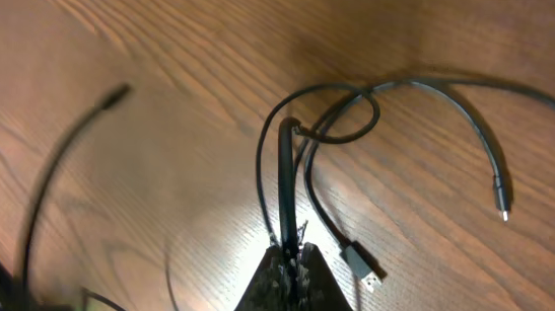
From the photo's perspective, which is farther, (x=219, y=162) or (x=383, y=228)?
(x=219, y=162)

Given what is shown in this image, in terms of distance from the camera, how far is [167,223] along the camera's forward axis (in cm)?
36.2

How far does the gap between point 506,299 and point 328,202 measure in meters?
0.15

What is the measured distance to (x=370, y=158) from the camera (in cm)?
27.0

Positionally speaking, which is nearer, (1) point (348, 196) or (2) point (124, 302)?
(1) point (348, 196)

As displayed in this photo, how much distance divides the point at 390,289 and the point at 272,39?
9.45 inches

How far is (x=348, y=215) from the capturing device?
279mm

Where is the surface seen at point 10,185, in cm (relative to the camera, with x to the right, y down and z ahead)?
(-38.6, 4.4, 48.2)

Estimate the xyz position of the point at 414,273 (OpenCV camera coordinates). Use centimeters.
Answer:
(11.0, 9.4, 25.9)

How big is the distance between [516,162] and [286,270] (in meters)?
0.23

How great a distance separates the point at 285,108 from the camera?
0.30m

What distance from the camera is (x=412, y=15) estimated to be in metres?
0.25

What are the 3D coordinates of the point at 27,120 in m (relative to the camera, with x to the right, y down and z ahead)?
(-0.342, -0.049, 0.457)

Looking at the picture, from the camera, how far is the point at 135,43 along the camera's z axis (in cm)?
36.9

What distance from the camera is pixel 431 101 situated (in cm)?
24.9

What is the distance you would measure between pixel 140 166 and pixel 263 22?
208mm

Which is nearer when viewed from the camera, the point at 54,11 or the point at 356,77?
the point at 356,77

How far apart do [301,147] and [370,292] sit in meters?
0.14

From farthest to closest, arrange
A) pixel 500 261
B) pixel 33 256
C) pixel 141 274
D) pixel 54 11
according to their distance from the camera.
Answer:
pixel 33 256 → pixel 54 11 → pixel 141 274 → pixel 500 261

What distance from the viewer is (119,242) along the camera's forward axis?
0.40 meters

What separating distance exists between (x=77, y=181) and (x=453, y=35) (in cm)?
44.1

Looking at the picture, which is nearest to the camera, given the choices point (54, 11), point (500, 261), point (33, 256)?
point (500, 261)

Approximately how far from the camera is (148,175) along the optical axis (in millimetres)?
370
